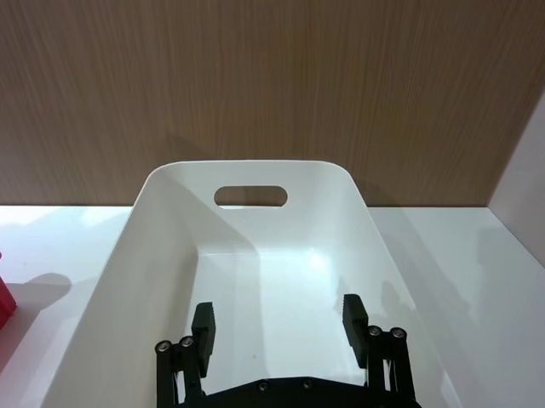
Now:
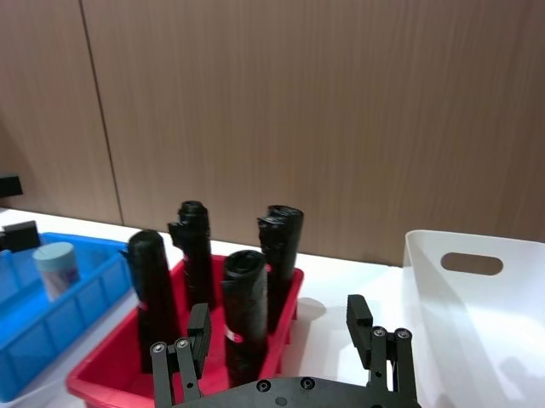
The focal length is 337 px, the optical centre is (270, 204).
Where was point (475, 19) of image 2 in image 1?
out of view
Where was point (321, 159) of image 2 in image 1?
[42, 66]
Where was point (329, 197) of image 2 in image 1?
[78, 124]
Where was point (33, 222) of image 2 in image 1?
out of view
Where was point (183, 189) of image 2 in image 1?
out of view
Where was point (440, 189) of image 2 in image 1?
[219, 100]
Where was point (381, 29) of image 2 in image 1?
out of view
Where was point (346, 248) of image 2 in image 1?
[125, 191]
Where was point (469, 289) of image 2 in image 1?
[256, 227]
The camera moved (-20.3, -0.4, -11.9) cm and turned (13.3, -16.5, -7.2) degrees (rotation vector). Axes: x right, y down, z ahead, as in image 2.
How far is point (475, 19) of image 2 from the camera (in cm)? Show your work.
Match in image 1: out of view, so can't triangulate
Estimated depth ≈ 43.5 cm
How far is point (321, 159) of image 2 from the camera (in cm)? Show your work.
Match in image 1: (42, 66)
Lens distortion: small
With the camera's turn undone = (42, 66) rotated by (-13.3, 16.5, 7.2) degrees = (183, 145)
Parallax in x = 183 - 321 = -138 px
Pixels from centre = 183 - 270 = -87 px
Depth = (focal length · move right - pixels from centre · move ahead) / parallax = (337 · (-20.3) - (-87) · (-11.9)) / (-138) = (-6841.1 - 1035.3) / (-138) = -7876.4 / (-138) = 57.1 cm
